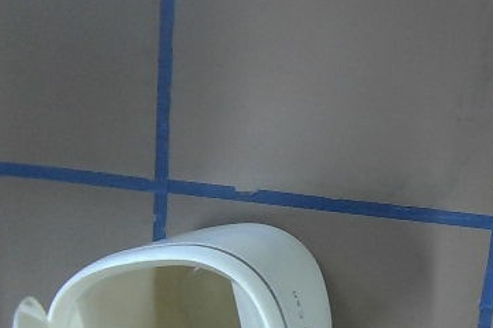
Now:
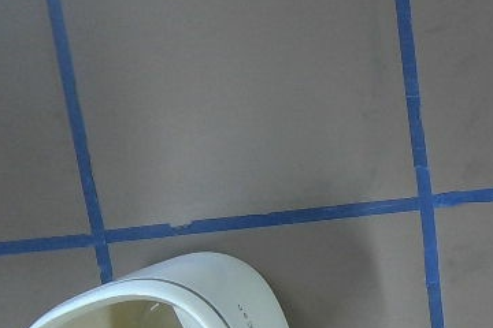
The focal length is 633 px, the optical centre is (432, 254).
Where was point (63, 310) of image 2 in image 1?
[120, 261]
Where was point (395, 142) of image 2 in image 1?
[482, 155]
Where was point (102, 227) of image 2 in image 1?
[166, 175]
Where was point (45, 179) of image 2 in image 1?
[120, 114]
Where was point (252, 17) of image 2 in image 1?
out of view
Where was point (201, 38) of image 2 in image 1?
[310, 6]
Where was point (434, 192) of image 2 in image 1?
out of view
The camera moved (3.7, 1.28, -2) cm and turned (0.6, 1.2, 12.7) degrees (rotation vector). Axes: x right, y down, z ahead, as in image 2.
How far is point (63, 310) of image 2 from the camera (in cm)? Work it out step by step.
Same point in image 1: (120, 261)
Lens distortion: small
Without the rotation = (120, 261) rotated by (-0.6, -1.2, -12.7) degrees = (113, 338)
Disparity in x = 113 − 63 = 50 px
Pixels from centre = 113 − 432 = -319 px
Depth = (focal length × move right − pixels from centre × move ahead) ÷ disparity = (633 × 3.7 − (-319) × (-2)) ÷ 50 = (2342.1 − 638) ÷ 50 = 1704.1 ÷ 50 = 34.1 cm
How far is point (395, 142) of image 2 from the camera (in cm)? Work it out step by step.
Same point in image 1: (482, 155)
Lens distortion: small
Without the rotation = (482, 155) rotated by (-0.6, -1.2, -12.7) degrees = (447, 155)
Disparity in x = 447 − 395 = 52 px
Pixels from centre = 447 − 432 = 15 px
Depth = (focal length × move right − pixels from centre × move ahead) ÷ disparity = (633 × 3.7 − 15 × (-2)) ÷ 52 = (2342.1 − (-30)) ÷ 52 = 2372.1 ÷ 52 = 45.6 cm
